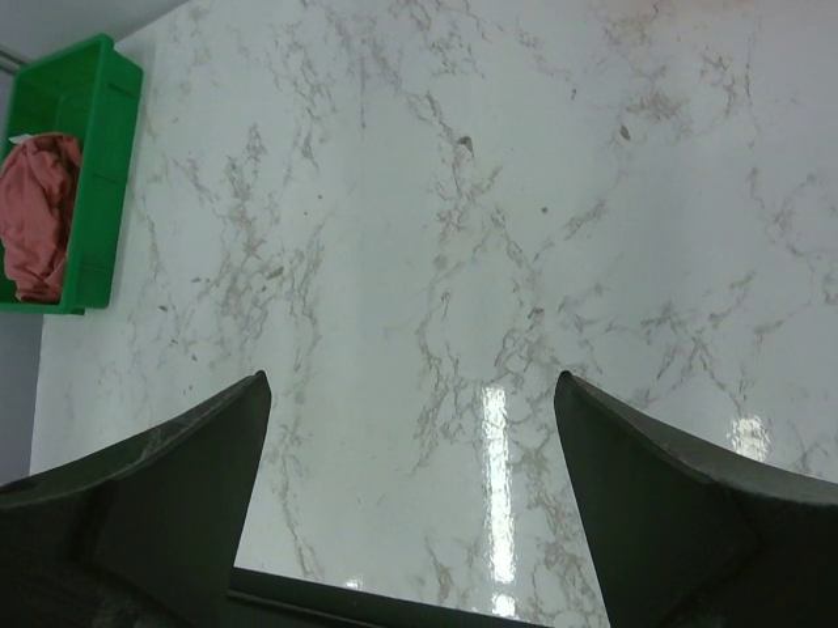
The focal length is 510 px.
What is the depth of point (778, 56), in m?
0.340
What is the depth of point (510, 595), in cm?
38.2
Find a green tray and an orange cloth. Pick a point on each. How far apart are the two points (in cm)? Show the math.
Green tray: pixel (80, 92), depth ≈ 78.8 cm
Orange cloth: pixel (39, 175), depth ≈ 68.0 cm
Offset in the image plane ≈ 16.1 cm
Depth offset = 78.8 − 68.0 = 10.8 cm
Straight-line distance = √(offset in the image plane² + depth offset²) = √(16.1² + 10.8²) = 19.4 cm
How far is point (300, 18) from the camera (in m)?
0.572
